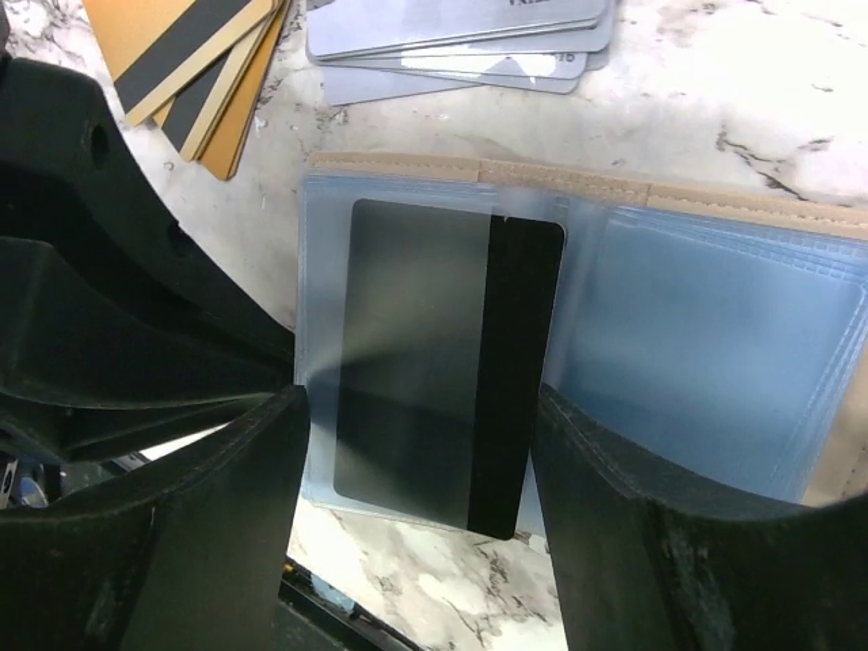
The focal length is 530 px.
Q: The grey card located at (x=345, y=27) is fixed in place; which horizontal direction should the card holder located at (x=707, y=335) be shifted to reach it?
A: left
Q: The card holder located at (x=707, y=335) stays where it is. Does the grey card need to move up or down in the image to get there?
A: down
